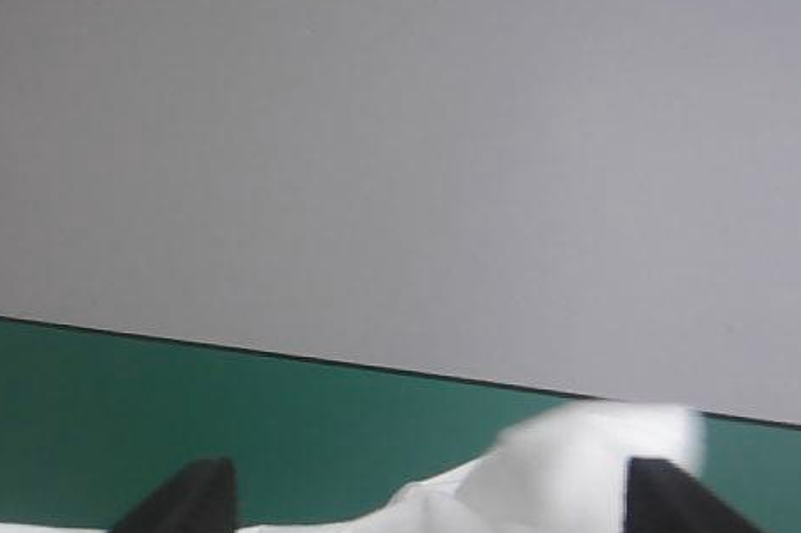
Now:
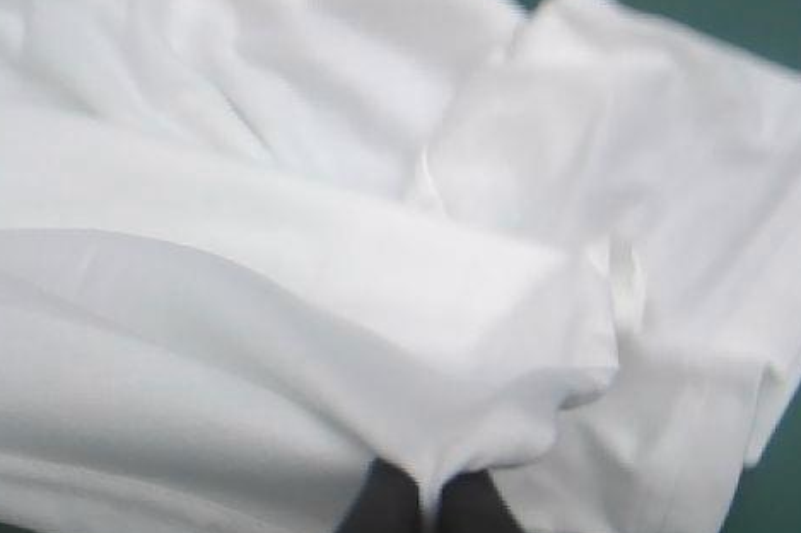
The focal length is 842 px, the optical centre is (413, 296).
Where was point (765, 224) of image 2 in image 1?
out of view
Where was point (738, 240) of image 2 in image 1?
out of view
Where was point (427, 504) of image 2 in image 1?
on the gripper
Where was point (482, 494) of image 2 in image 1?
on the gripper
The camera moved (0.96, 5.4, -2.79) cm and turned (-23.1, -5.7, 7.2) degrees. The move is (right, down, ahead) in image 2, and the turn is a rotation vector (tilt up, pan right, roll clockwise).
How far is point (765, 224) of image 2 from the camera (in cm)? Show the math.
In image 1: out of view, so can't triangulate
Depth ~ 27.0 cm
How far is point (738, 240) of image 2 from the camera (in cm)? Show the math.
In image 1: out of view, so can't triangulate
Depth ~ 26.8 cm
